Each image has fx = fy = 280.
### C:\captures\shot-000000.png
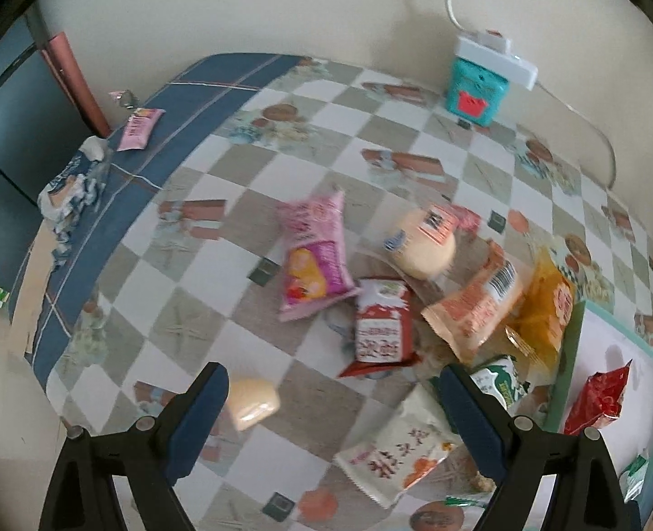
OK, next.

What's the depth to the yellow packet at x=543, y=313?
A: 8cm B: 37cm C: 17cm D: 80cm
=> C
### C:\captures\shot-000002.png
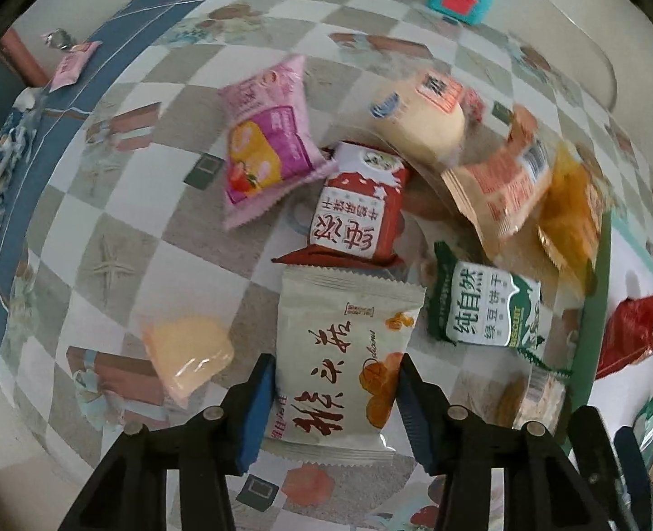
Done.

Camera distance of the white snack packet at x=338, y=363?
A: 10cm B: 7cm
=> A
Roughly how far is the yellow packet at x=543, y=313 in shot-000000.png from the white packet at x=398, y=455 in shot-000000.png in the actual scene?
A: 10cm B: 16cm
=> B
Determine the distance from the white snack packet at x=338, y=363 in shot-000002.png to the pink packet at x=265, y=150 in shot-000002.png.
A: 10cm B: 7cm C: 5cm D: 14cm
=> A
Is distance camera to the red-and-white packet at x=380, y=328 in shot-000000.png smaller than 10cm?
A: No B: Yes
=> A
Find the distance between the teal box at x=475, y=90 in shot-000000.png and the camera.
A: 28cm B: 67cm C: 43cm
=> A
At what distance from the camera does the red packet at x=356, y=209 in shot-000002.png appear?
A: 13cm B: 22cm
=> A
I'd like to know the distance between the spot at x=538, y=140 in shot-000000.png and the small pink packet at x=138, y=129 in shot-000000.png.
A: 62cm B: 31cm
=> A
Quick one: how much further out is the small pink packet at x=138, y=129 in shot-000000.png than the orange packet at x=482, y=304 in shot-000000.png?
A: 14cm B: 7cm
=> A
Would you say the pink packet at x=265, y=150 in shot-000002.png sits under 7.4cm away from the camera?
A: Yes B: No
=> B
